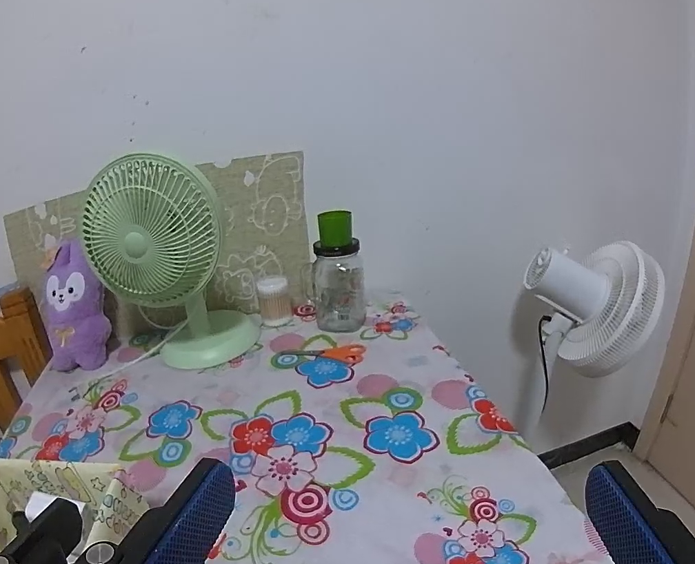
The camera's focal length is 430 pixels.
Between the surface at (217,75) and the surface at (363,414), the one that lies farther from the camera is the surface at (217,75).
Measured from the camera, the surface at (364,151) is 73.1 cm away.
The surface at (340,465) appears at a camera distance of 40.2 cm.
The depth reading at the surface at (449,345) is 90.3 cm.
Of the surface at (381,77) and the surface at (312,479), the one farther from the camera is the surface at (381,77).
